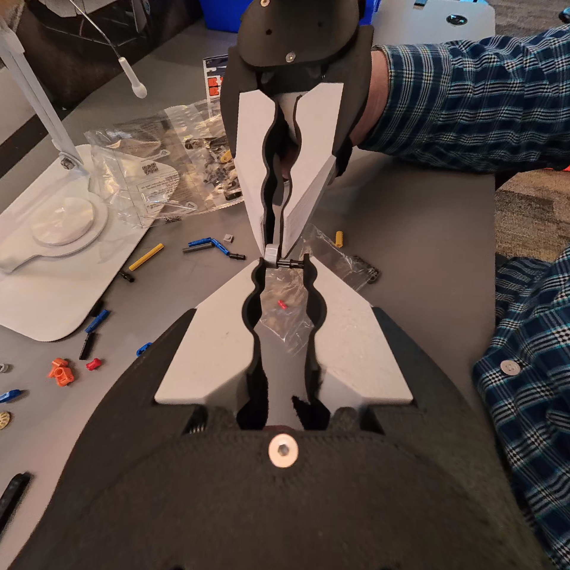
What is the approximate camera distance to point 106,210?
264 mm

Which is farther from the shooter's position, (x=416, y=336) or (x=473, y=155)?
(x=473, y=155)

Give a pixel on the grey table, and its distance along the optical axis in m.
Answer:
(416, 246), 0.247 m

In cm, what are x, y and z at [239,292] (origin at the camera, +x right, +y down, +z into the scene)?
(-1.9, 0.3, 10.2)

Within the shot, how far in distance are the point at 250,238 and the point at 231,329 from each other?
0.185 metres

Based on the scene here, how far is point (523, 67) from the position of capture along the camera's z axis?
0.690 feet

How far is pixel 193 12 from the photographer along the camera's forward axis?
0.430 m

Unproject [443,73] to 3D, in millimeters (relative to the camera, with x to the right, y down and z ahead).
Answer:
(134, -179, 202)

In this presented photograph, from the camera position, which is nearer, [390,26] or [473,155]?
[473,155]

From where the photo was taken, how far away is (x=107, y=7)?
13.00 inches

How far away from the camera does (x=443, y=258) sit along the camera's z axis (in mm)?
241

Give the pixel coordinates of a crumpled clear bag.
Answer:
(286,314)

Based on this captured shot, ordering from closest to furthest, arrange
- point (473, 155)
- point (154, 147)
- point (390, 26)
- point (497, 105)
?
point (497, 105) → point (473, 155) → point (154, 147) → point (390, 26)

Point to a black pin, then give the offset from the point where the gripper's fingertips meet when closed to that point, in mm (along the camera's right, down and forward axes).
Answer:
(290, 263), offset (3, 3, -7)

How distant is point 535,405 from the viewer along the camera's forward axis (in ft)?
0.482

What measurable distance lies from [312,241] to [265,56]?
0.148 meters

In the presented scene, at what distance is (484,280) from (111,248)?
37.7 centimetres

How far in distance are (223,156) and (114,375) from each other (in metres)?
0.258

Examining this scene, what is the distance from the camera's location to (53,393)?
0.655 ft

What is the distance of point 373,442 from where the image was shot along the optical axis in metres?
0.050
